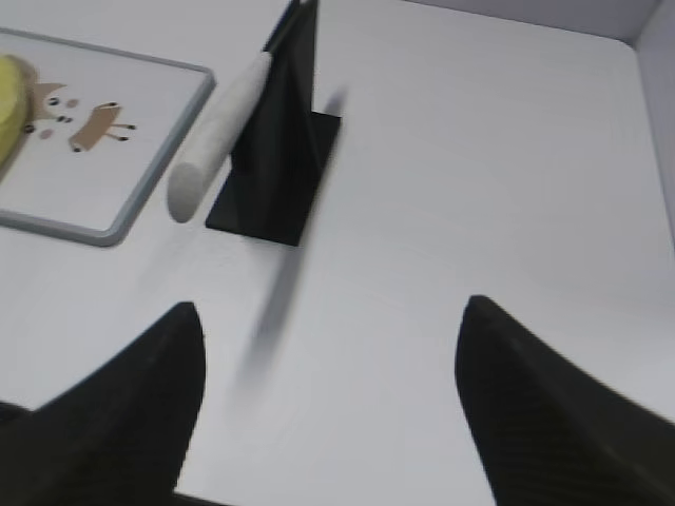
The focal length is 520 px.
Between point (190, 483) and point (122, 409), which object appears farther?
point (190, 483)

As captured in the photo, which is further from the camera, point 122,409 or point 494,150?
point 494,150

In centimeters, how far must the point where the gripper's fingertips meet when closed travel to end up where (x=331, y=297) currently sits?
26.2

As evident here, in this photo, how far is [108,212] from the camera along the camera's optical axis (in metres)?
0.41

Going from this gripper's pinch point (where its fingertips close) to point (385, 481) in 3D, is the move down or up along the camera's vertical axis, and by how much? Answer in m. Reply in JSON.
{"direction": "down", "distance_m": 0.123}

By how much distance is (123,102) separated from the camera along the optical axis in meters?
0.48

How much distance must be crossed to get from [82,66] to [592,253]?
49.5cm

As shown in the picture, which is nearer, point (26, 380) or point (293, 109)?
point (26, 380)

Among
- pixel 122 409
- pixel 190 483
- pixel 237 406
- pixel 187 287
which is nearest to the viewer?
pixel 122 409

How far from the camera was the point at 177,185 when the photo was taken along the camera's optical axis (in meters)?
0.26

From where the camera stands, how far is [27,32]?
0.54 metres

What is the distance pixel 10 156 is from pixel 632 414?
48.8 cm

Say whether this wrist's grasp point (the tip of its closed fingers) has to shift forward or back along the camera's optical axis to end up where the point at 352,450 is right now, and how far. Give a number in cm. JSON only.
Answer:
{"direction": "forward", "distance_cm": 20.0}

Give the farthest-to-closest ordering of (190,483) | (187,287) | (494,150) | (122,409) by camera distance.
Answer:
(494,150) → (187,287) → (190,483) → (122,409)

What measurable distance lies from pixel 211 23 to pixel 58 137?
213mm

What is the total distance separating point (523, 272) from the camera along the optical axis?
1.331ft

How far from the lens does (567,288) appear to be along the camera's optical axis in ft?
1.31

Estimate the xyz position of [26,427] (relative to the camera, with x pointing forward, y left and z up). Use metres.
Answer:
(0.071, 0.043, -0.026)

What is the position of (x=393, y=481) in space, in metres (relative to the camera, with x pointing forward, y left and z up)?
(0.312, -0.033, -0.149)

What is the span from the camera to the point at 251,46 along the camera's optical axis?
1.800ft

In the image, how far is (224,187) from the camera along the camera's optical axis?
433 millimetres

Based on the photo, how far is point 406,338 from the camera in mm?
367

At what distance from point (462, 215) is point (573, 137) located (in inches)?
6.16

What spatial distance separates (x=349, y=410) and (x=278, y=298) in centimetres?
9.5

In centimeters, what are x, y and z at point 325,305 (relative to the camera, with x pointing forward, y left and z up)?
(37.8, 1.0, -5.2)

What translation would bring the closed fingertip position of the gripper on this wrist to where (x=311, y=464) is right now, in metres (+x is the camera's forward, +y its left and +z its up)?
(0.194, 0.016, -0.114)

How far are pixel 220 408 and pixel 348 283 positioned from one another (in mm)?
126
